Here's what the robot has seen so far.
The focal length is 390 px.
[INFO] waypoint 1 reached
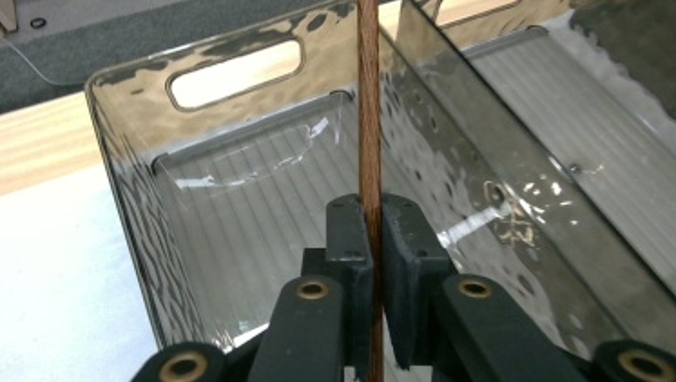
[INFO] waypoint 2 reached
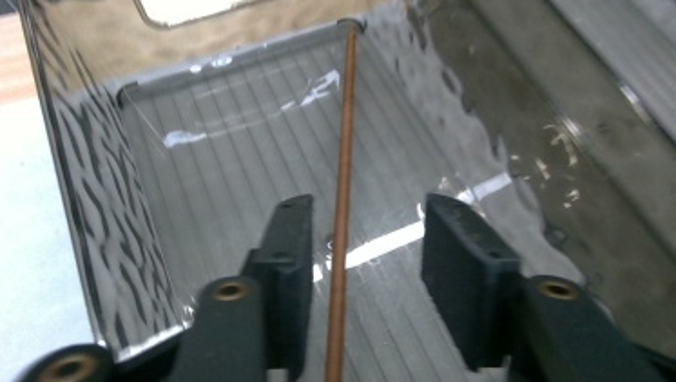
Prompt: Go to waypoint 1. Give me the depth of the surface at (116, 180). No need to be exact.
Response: approx. 170 millimetres

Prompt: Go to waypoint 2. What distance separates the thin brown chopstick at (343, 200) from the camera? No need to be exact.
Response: approx. 195 millimetres

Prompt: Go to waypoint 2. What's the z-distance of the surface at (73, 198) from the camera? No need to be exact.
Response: approx. 112 millimetres

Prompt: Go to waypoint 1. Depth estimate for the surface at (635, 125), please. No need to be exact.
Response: approx. 286 millimetres

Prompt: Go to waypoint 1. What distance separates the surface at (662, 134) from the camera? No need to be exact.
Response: approx. 277 millimetres

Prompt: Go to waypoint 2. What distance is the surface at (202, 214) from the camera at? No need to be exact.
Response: approx. 190 millimetres

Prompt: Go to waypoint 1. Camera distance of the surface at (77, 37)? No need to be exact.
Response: approx. 1298 millimetres

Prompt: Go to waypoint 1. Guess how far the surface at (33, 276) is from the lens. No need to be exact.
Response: approx. 224 millimetres

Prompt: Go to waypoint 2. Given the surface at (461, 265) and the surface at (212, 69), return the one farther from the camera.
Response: the surface at (212, 69)

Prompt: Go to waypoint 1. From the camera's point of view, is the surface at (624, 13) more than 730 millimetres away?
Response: no

